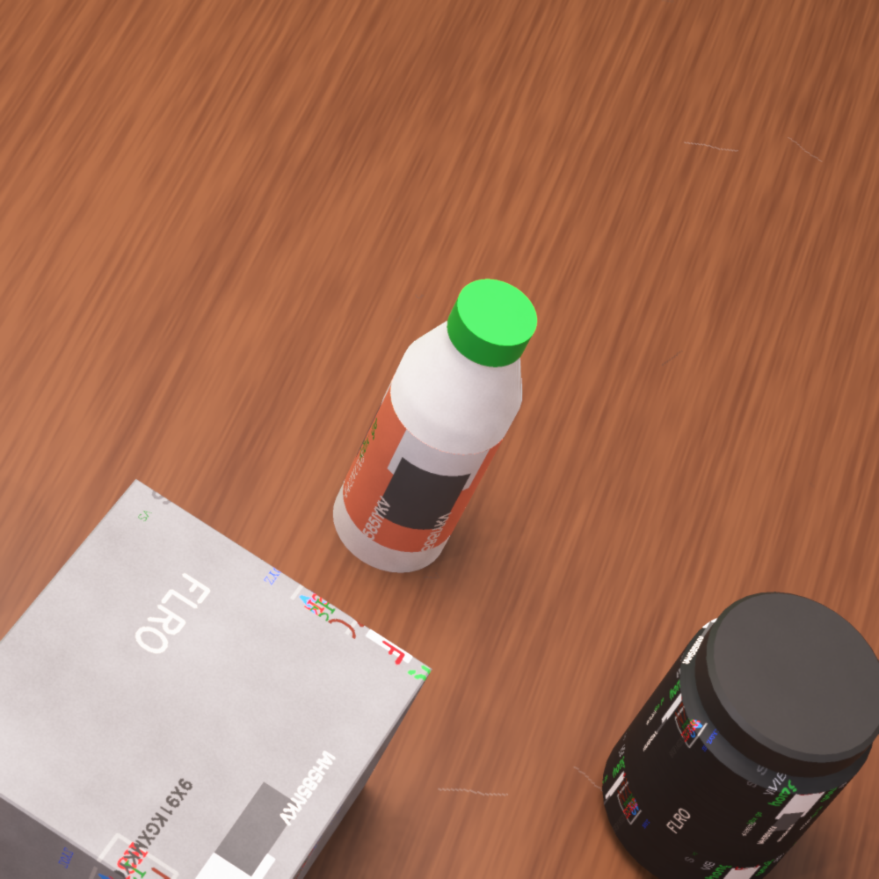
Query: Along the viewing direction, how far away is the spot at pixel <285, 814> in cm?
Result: Roughly 83.3 cm from the viewpoint.
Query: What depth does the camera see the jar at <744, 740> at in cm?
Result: 88.7 cm from the camera.
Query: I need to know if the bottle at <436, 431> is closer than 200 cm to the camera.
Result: Yes.
